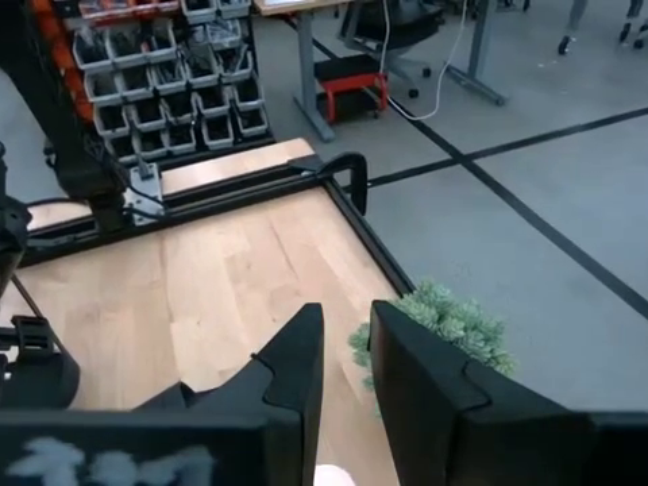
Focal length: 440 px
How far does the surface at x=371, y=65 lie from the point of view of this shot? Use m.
2.84

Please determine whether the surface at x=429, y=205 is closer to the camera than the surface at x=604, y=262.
nope

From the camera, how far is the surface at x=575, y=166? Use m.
2.38

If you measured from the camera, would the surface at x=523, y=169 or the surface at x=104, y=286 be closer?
surface at x=104, y=286

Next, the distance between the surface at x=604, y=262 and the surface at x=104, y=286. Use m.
1.92

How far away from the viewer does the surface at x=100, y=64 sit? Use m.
2.00

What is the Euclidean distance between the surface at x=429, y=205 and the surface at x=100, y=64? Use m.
1.72

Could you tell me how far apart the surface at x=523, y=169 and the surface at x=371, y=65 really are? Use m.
1.16

